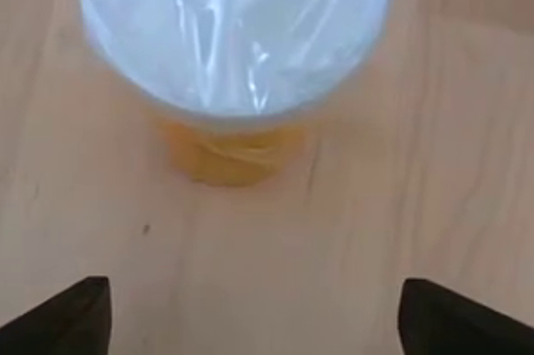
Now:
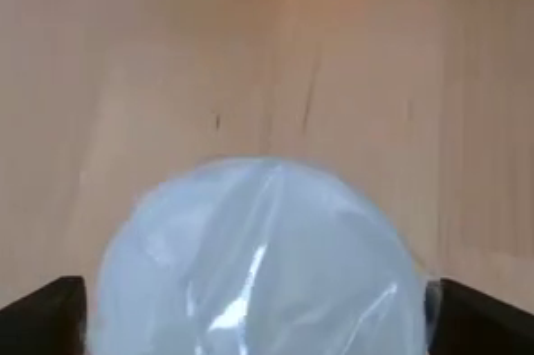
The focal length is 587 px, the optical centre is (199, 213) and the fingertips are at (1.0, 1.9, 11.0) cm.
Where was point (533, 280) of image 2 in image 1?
[504, 49]
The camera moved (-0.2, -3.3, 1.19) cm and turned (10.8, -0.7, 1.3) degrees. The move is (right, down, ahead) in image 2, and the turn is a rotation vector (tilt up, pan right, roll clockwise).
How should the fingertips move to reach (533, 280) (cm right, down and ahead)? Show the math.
Match in image 1: (504, 49)
Lens distortion: small
Corrected for the turn = (504, 49) rotated by (-10.8, 0.7, -1.3) degrees = (500, 156)
Parallax in y = 156 - 280 = -124 px
Pixels from centre = 156 - 213 = -57 px
Depth = (focal length × move down - pixels from centre × move ahead) / parallax = (587 × (-3.3) - (-57) × 1.19) / (-124) = (-1937.1 - (-67.83)) / (-124) = -1869.27 / (-124) = 15.1 cm
Right of the camera = (x - centre x) × depth / focal length = (533 - 199) × 15.1 / 587 = 8.6 cm
Down from the camera = (y - centre y) × depth / focal length = (280 - 213) × 15.1 / 587 = 1.7 cm
Offset = (right, down, depth) - fingertips = (8.6, 1.7, 15.1) - (1.0, 1.9, 11.0) = (7.6, -0.2, 4.1) cm
Between the fingers? no
